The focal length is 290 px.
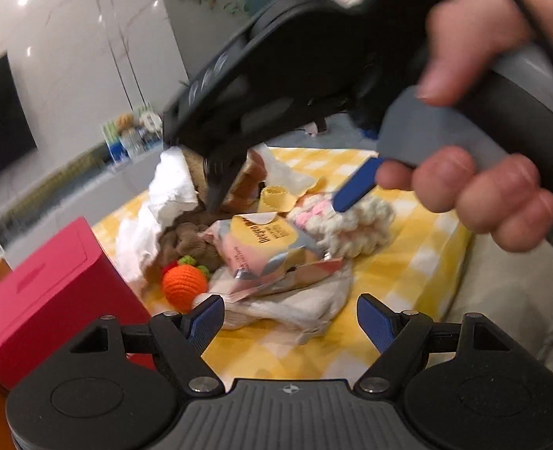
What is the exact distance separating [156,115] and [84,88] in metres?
0.55

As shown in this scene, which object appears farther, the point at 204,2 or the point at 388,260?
the point at 204,2

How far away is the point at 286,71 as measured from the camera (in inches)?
3.52

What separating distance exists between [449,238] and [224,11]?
2461mm

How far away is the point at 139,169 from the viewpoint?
1.56 metres

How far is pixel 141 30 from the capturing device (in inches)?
59.66

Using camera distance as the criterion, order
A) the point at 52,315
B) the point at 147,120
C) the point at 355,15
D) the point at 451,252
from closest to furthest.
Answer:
1. the point at 355,15
2. the point at 52,315
3. the point at 451,252
4. the point at 147,120

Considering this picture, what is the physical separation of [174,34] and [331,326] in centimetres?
221.8

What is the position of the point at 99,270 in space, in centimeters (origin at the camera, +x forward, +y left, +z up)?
(13.9, 9.8, -2.4)

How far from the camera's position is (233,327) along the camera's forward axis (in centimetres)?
21.9

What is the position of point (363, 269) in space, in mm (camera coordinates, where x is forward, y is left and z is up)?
(243, -75, -38)

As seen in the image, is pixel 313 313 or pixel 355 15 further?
pixel 313 313

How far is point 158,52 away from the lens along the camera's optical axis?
165.5 cm

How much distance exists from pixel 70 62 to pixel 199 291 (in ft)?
6.31

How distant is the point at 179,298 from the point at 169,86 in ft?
6.50

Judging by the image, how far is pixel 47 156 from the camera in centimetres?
133.8

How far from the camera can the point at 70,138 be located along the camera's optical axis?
1.42m

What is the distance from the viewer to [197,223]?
0.956 feet

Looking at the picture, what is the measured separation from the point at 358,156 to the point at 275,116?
0.36 m

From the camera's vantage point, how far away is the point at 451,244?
0.24 m

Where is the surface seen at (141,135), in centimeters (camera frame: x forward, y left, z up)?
(165.6, 85.9, 56.5)

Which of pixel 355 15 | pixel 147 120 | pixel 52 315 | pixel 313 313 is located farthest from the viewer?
pixel 147 120

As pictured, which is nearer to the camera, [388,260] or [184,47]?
[388,260]
